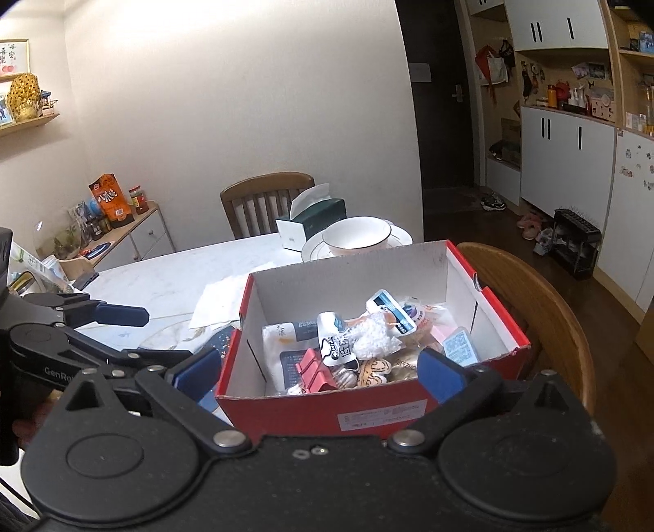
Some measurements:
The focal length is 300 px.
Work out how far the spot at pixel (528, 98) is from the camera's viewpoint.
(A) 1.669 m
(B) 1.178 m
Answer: A
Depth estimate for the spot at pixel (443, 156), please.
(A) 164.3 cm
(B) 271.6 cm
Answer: B
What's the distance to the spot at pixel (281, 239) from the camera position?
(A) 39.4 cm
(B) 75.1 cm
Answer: B
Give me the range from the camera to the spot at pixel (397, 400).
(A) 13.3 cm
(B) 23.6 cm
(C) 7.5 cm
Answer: B
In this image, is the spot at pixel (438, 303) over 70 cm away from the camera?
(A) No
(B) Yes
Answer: A
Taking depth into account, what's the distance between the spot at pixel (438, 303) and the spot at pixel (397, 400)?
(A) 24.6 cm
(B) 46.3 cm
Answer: A
